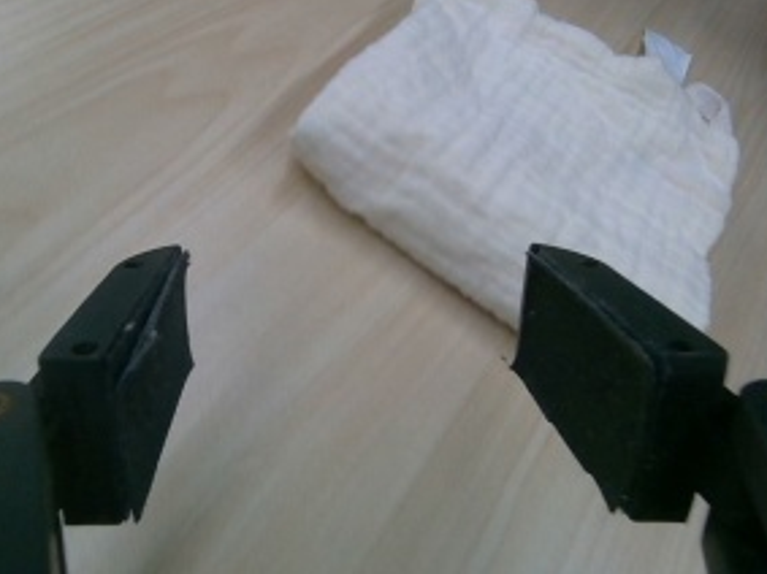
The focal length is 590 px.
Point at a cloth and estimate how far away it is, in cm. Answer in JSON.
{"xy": [521, 169], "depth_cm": 20.3}
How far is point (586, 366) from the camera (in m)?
0.082
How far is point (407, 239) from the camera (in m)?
0.199
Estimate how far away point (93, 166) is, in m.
0.191
